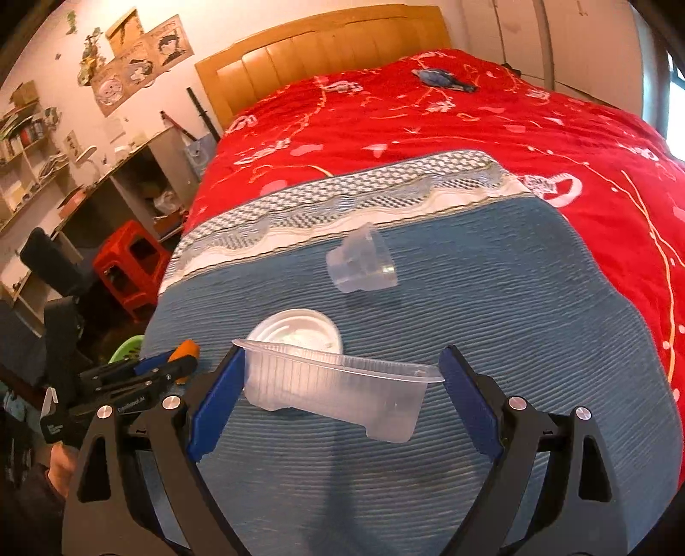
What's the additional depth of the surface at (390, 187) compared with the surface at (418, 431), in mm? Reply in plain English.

Along the optical axis, the surface at (390, 187) is offset behind the surface at (418, 431) by 233 mm.

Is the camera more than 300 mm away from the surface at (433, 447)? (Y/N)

N.

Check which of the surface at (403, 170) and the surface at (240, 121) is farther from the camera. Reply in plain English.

Checking the surface at (403, 170) against the surface at (240, 121), the farther from the camera turns out to be the surface at (240, 121).

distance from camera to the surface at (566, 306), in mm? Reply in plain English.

Along the camera's viewing axis, the surface at (566, 306) is 178 mm out.

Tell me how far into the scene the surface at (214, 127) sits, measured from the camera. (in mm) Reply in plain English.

The camera is separated from the surface at (214, 127) by 1455 mm.

